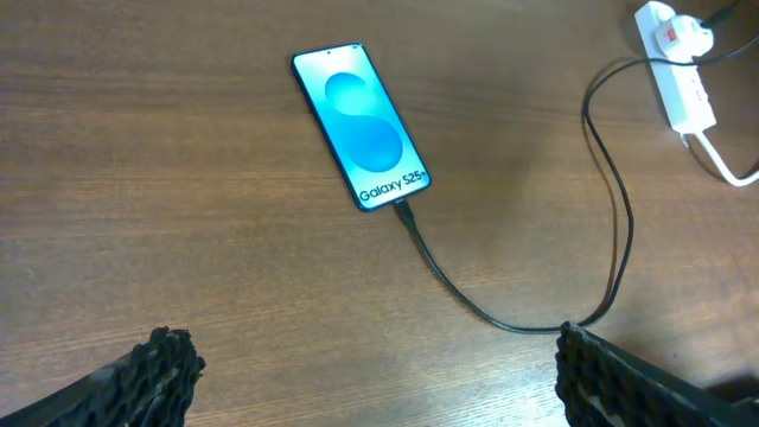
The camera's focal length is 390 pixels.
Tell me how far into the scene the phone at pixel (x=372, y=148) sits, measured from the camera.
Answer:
The camera is 33.7 centimeters from the phone at pixel (x=372, y=148).
